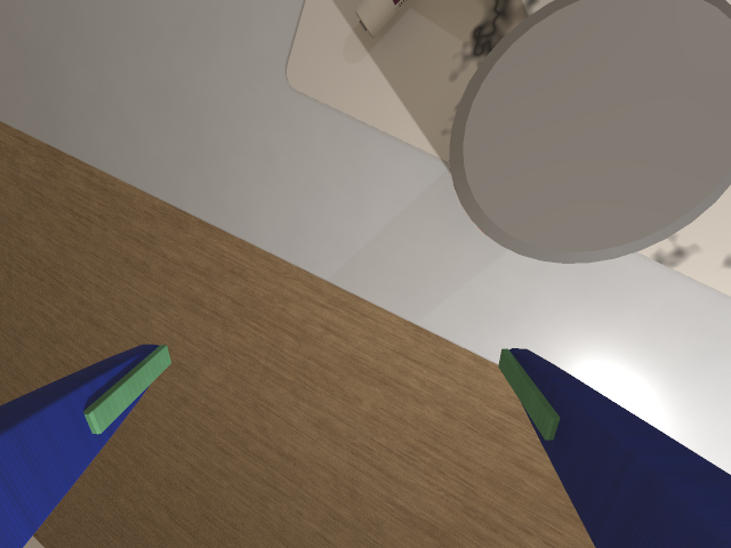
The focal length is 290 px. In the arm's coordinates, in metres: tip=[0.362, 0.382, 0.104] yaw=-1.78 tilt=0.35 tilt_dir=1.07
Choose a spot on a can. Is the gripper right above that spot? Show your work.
Can: at (597, 127)
Spot straight below the gripper: (420, 260)
Gap right in the image: about 0.060 m
Gap up in the image: about 0.062 m
Image right, in the arm's axes = (cos(yaw), sin(yaw)) = (cos(-1.78), sin(-1.78)) = (-0.208, -0.978)
Image up, in the arm's axes = (-sin(yaw), cos(yaw)) = (0.978, -0.208)
Move = gap right * image right + gap up * image up = 0.060 * (-0.208, -0.978) + 0.062 * (0.978, -0.208) = (0.048, -0.072) m
New position = tip + move = (0.362, 0.382) + (0.048, -0.072) = (0.410, 0.310) m
Distance to move = sqrt(0.048^2 + (-0.072)^2) = 0.087 m
Lined up (within 0.02 m)? 0.087 >= 0.02, so no
